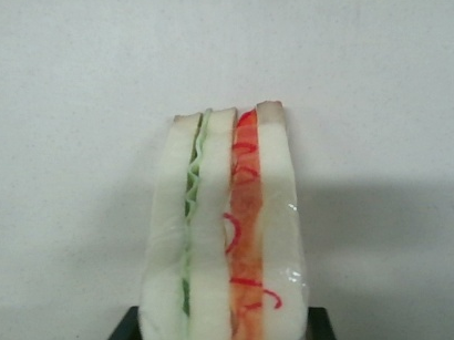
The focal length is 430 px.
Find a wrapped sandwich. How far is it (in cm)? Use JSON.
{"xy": [229, 294], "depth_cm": 12.6}
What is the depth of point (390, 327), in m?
0.201
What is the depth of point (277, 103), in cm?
18.2
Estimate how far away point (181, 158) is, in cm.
16.2
